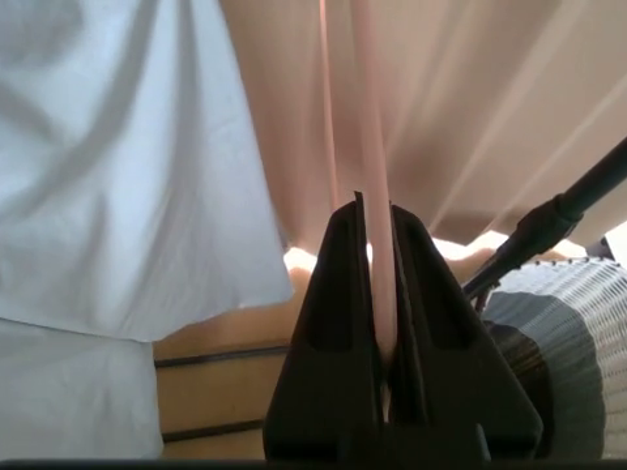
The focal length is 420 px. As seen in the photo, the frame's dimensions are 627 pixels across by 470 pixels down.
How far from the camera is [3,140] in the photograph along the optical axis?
21.4cm

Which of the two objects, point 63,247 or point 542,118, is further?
point 542,118

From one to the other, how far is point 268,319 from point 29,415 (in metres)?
0.701

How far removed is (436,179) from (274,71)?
418 millimetres

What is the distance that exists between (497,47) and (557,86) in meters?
0.157

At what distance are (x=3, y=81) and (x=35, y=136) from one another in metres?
0.035

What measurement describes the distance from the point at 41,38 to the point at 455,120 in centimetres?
56.3

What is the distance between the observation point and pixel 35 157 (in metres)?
0.237

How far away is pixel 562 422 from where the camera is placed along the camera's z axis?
2.741 feet

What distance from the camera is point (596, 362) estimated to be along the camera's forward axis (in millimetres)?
750

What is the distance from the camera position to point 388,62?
52.5cm

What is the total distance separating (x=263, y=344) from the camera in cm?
100.1

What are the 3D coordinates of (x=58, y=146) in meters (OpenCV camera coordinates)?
(-0.141, -0.049, 0.245)

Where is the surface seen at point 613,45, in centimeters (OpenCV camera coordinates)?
(40.8, -25.9, 54.8)

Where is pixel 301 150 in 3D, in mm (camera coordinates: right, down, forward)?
(-17, -129, 656)

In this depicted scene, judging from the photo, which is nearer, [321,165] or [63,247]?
[63,247]

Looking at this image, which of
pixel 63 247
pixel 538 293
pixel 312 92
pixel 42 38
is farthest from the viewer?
pixel 538 293

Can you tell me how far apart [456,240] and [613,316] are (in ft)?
1.382

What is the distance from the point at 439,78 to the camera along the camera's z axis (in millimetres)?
560

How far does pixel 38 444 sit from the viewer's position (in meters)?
0.347

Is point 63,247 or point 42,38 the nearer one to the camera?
point 42,38

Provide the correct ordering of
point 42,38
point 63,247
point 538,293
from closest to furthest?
point 42,38, point 63,247, point 538,293

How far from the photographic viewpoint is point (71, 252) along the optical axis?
0.990 feet
